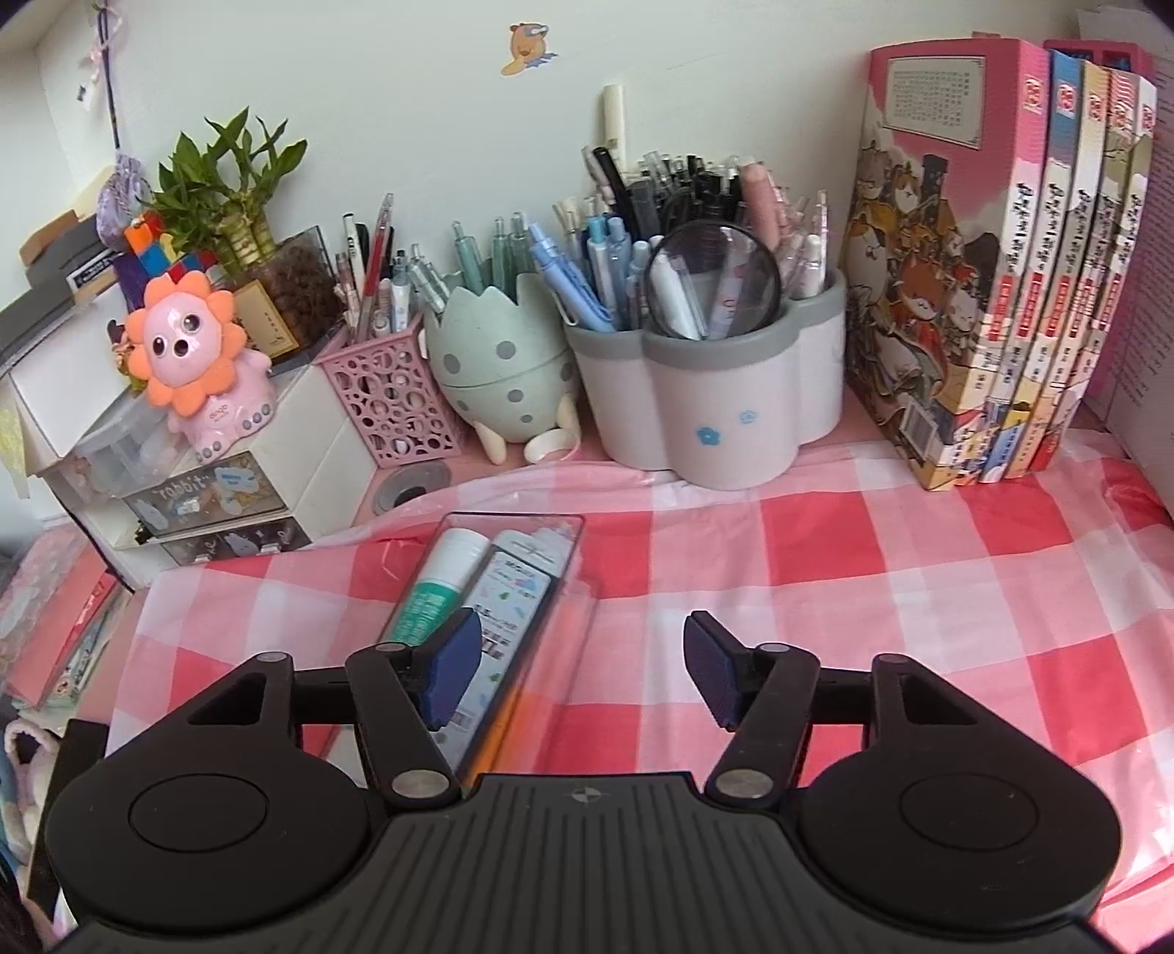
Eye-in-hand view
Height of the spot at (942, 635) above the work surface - 0.000 metres
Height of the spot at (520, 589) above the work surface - 0.048 metres
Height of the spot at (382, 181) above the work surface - 0.182 metres
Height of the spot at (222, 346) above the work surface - 0.146 metres
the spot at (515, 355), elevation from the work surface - 0.073 metres
